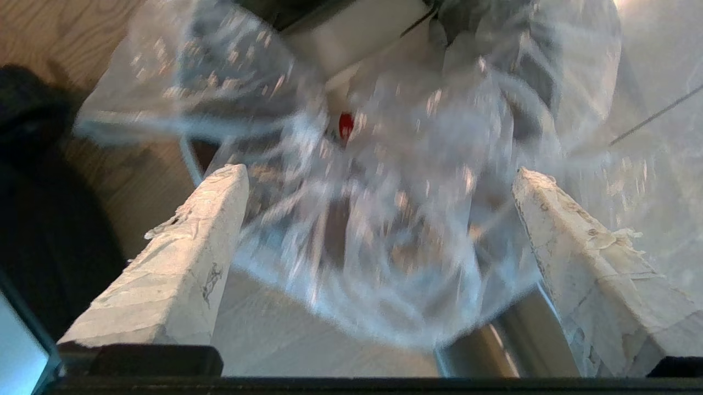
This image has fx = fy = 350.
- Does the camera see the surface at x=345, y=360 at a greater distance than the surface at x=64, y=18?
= yep
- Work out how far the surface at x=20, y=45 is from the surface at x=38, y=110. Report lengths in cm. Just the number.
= 10.5
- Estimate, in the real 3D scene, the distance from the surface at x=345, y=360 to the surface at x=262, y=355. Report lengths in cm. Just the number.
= 15.5
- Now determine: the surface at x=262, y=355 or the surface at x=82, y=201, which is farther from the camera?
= surface at x=262, y=355
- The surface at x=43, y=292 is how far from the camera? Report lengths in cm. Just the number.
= 33.5
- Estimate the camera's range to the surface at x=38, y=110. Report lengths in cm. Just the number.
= 39.1
